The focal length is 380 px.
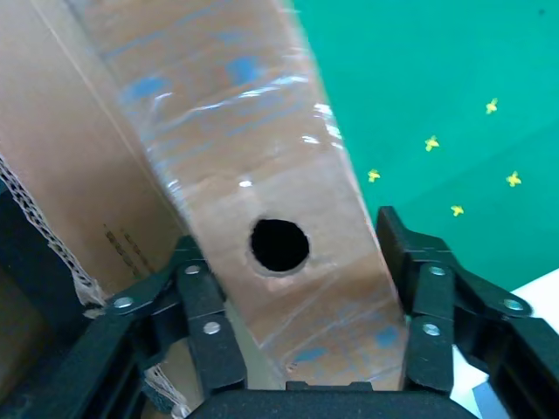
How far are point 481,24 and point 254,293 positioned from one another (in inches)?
13.58

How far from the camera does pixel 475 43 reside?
13.40 inches

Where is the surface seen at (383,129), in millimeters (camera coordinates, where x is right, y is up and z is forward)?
(99, 76, 358)

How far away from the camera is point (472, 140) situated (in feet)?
1.23

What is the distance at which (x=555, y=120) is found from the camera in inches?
14.83

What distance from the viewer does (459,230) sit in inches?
16.03

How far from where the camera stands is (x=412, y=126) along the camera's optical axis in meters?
0.36

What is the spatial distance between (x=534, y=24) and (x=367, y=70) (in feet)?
0.53

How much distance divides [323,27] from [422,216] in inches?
8.33

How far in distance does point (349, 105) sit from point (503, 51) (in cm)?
15.2

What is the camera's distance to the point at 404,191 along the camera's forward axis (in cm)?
38.4

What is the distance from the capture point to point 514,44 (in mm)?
345

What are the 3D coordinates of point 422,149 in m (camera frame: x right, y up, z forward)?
(0.141, 0.059, 0.370)

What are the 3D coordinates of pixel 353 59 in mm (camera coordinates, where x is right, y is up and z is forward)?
(65, 131, 332)

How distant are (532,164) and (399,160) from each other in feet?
0.49

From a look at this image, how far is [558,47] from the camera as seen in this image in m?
0.35

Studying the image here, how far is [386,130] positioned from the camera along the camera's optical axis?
0.36 meters

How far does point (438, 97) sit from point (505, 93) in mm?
69
